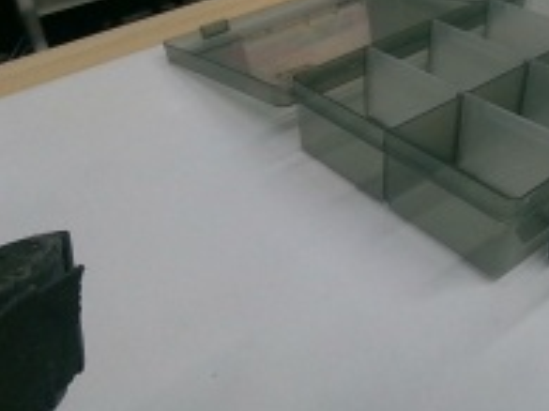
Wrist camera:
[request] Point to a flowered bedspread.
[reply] This photo doesn't show any flowered bedspread.
